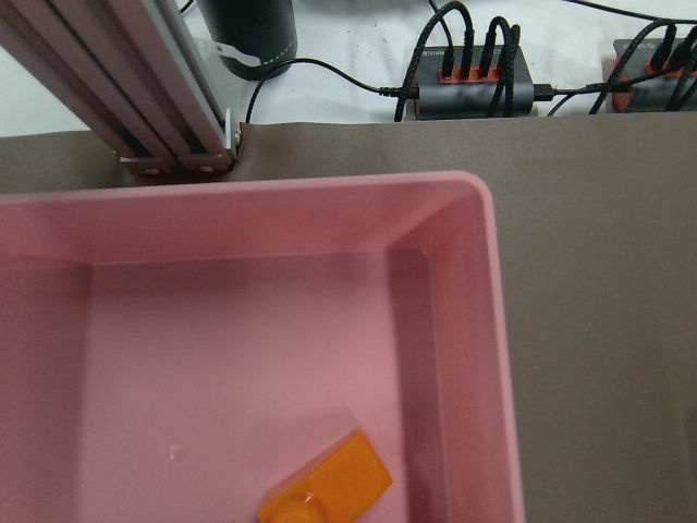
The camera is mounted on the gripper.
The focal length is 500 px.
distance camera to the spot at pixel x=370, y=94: 0.447m
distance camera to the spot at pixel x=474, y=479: 0.237m
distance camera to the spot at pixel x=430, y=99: 0.412m
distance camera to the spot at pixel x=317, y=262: 0.307m
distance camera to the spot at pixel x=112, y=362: 0.294m
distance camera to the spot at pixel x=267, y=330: 0.298m
